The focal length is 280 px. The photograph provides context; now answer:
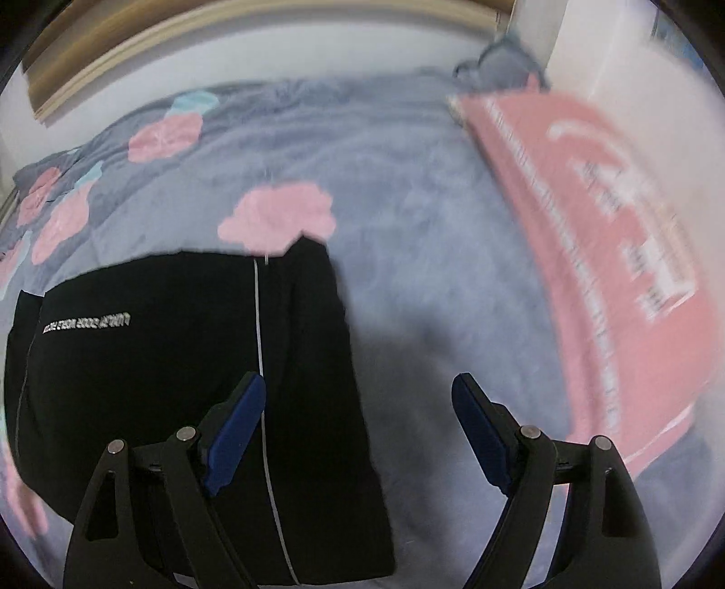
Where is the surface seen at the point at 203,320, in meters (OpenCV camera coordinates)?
(-0.146, 0.019, 0.229)

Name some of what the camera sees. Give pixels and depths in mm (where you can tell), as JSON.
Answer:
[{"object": "pink pillow", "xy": [612, 272]}, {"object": "garment", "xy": [159, 385], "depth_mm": 186}]

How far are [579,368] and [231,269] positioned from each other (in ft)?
1.305

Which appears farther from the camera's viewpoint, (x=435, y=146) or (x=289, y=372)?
(x=435, y=146)

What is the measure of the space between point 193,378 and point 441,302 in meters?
0.250

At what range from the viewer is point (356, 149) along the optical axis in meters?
0.396

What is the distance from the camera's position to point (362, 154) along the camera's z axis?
15.40 inches

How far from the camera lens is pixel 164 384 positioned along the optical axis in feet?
0.618

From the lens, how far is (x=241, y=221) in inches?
12.87

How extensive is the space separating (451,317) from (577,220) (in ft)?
0.706

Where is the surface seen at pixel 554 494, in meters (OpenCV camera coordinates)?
(0.208, 0.209, 0.186)

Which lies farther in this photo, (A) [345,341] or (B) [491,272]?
(B) [491,272]

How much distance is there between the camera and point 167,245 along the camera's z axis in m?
0.306

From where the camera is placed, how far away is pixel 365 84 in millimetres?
471

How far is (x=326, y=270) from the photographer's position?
28.5 cm

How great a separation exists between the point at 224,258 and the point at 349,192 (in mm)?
181

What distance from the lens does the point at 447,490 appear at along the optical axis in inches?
7.78

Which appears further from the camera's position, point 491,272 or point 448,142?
point 448,142
